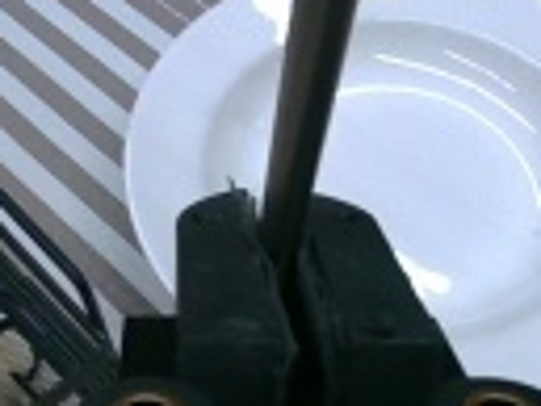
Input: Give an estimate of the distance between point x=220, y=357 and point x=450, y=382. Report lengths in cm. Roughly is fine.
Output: 2 centimetres
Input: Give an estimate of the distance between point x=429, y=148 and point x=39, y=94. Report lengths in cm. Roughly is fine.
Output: 17 centimetres
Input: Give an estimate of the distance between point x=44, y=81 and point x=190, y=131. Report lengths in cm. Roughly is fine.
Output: 9 centimetres
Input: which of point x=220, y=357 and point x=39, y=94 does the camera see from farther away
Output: point x=39, y=94
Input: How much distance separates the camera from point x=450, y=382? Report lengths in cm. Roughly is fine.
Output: 8 centimetres
